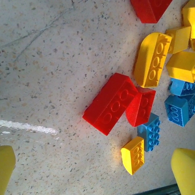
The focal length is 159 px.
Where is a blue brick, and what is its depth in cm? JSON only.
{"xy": [151, 132], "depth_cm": 25.4}
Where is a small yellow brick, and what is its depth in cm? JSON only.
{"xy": [133, 154], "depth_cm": 24.0}
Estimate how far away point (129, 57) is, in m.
0.191
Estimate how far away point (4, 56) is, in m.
0.113
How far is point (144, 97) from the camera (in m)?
0.203
